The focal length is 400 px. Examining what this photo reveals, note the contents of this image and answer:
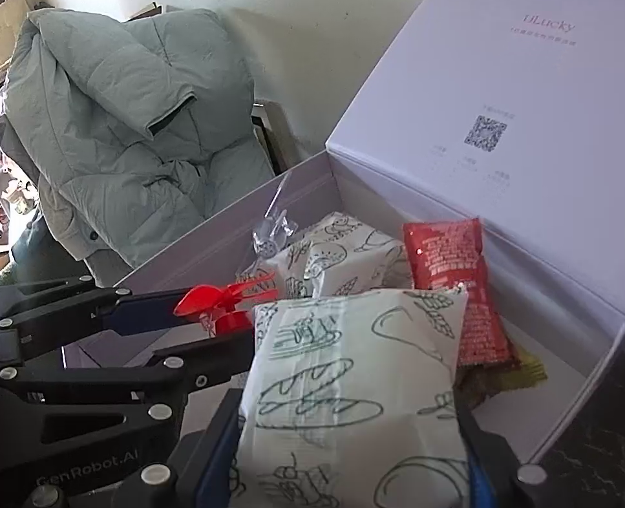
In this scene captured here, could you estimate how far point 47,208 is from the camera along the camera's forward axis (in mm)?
643

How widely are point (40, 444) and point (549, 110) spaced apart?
24.5 cm

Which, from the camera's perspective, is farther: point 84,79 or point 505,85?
point 84,79

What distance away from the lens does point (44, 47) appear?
1.880ft

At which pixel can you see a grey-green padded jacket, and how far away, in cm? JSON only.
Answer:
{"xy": [119, 117], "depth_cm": 63.1}

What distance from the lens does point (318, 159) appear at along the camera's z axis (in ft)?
0.90

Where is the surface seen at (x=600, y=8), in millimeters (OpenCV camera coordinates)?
(162, -151, 154)

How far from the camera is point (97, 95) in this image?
608 mm

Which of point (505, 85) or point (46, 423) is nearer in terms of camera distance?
point (46, 423)

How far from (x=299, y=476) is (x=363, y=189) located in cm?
20.6

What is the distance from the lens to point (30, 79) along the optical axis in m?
0.56

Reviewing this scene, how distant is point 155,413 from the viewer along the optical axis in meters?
0.10

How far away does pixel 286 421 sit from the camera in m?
0.09

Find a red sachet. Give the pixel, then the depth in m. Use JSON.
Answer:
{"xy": [449, 260], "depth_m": 0.164}

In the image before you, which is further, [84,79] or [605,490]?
[84,79]

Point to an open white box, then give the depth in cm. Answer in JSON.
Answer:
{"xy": [559, 273], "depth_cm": 14.9}

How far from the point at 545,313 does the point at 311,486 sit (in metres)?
0.15

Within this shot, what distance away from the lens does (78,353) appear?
0.21 metres

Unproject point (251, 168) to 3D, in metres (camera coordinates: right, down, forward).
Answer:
(-0.128, -0.180, 0.815)

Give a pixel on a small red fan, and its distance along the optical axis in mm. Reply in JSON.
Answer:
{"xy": [216, 302], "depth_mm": 170}

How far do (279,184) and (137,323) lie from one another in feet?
0.45
